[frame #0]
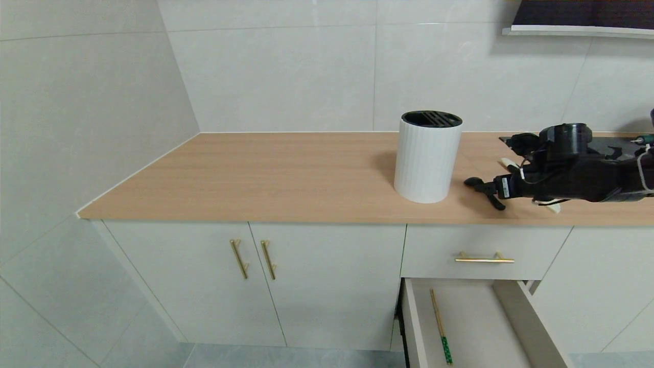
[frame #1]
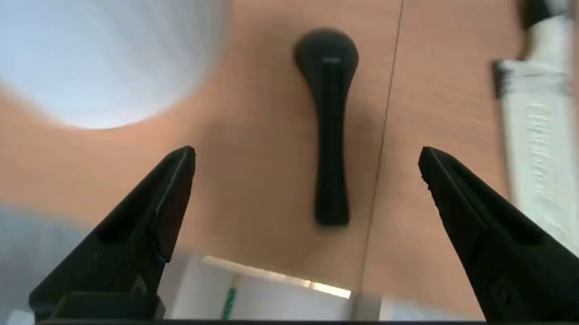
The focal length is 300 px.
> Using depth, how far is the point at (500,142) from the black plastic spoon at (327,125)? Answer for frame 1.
125 mm
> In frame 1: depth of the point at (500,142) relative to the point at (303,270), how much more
34 mm
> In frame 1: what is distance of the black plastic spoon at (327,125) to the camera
191 mm
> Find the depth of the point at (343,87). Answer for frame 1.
199 mm
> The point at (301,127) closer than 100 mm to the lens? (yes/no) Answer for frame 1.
no
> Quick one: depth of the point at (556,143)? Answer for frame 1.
205 mm
